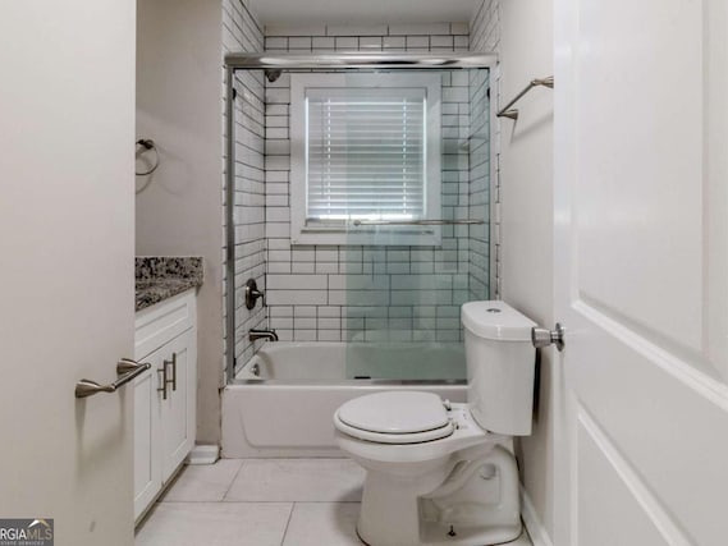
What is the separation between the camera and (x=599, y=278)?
800 millimetres

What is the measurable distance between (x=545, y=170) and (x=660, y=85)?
1144 mm

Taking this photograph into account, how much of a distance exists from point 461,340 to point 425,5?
197 centimetres

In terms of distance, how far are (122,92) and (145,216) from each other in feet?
5.09

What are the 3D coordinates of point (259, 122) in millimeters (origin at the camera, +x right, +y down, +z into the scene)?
(-628, -907, 3107)

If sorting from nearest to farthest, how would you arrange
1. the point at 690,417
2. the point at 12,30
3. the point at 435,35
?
the point at 690,417
the point at 12,30
the point at 435,35

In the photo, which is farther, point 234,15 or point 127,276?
point 234,15

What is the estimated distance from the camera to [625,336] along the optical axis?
698 millimetres

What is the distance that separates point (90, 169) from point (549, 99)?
4.42 ft

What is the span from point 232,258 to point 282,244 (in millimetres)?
772

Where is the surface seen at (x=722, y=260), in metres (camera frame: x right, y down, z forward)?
(0.34, -0.01, 0.47)

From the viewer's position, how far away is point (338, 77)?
286cm

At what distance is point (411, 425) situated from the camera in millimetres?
1739

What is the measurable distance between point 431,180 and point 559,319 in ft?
5.36

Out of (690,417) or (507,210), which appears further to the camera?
(507,210)

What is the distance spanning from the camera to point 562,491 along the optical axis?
39.5 inches

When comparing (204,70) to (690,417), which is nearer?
(690,417)

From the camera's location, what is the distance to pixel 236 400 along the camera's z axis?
2.49 meters

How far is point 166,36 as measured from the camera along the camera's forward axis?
8.01ft

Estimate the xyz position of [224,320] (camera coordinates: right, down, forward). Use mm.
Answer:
(-670, 228, 2497)

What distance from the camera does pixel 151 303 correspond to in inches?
72.8

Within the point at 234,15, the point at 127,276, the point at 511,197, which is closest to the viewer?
the point at 127,276

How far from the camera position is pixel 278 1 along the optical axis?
294 centimetres
